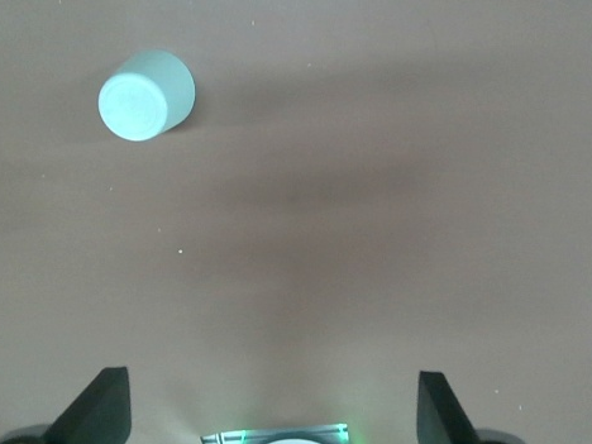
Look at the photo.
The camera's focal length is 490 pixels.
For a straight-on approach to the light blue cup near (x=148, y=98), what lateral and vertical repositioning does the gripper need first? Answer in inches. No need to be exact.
Left: 5 inches, up: 5 inches.
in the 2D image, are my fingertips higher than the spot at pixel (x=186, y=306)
No.
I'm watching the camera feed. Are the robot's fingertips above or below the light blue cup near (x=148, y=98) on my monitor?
Below.
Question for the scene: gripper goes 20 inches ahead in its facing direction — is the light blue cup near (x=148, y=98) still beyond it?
No.
